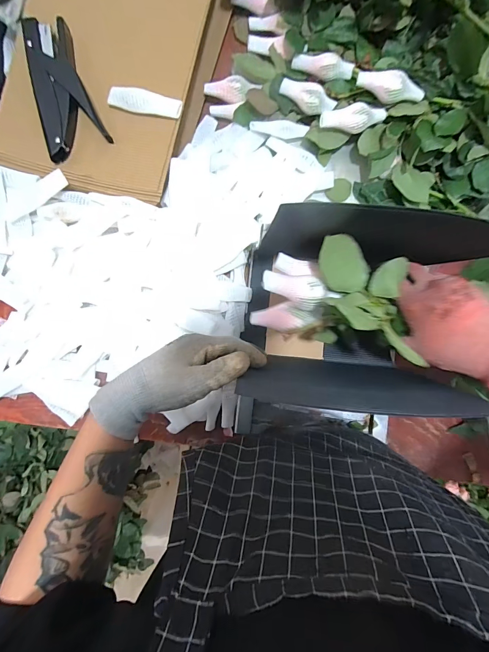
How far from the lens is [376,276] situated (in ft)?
1.020

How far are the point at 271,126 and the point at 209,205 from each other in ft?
0.478

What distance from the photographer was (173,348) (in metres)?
0.290

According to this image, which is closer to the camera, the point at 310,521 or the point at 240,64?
the point at 310,521

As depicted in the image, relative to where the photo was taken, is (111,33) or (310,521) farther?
(111,33)

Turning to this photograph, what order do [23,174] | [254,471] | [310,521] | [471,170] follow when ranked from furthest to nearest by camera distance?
[471,170] > [23,174] > [254,471] > [310,521]

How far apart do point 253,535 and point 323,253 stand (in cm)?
22.3

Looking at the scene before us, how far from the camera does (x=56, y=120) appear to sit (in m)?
0.380

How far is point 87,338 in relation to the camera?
1.433 ft

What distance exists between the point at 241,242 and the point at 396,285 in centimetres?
20.8

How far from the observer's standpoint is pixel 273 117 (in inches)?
18.07

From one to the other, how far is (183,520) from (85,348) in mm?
303

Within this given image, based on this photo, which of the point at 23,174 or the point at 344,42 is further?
the point at 344,42

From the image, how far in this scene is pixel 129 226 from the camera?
402mm

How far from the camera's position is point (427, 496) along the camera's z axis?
0.236 meters

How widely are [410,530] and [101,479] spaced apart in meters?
0.241

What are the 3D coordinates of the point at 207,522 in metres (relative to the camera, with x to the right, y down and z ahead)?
(-0.024, 0.128, 0.211)

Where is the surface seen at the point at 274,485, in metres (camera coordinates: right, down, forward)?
(0.022, 0.118, 0.239)

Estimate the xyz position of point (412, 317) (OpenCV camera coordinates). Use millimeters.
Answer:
(160, -8, 307)

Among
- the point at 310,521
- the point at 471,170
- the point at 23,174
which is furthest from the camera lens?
the point at 471,170

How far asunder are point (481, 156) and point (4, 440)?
1.044 meters

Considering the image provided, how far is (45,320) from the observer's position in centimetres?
43.9

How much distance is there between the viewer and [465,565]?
174 mm
